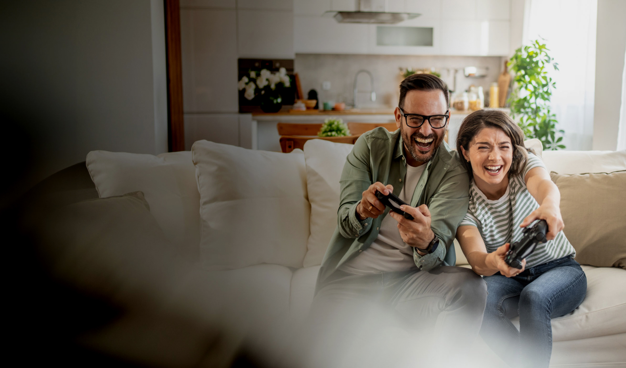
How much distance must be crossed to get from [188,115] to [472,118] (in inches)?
131

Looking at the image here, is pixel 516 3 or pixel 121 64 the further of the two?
pixel 516 3

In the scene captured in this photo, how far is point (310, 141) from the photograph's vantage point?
1665 millimetres

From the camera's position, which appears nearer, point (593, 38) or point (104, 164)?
point (104, 164)

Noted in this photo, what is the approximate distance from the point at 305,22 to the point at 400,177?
343 cm

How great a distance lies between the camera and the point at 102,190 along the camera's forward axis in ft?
4.22

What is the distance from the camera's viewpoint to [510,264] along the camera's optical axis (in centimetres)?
84

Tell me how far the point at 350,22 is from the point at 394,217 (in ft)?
11.0

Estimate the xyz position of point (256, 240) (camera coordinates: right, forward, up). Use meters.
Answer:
(-0.19, 1.45, -0.19)

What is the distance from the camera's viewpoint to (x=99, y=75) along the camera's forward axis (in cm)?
53

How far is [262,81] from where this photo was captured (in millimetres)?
3756

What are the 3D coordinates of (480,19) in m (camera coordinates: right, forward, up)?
(1.74, 4.50, 1.71)

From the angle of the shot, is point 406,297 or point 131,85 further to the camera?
point 131,85

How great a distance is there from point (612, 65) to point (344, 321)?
2.75m

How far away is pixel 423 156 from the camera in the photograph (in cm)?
126

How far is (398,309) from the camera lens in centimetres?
121

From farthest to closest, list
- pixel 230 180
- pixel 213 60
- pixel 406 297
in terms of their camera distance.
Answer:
pixel 213 60 > pixel 230 180 > pixel 406 297

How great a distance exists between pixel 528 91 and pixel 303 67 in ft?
7.40

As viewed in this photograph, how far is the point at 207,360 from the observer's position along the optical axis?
340mm

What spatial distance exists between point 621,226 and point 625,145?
5.48 feet

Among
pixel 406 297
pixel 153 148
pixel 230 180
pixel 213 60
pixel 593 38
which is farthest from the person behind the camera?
pixel 213 60

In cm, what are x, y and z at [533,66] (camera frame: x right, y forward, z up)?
(178, 349, 95)

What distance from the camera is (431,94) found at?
1213 millimetres
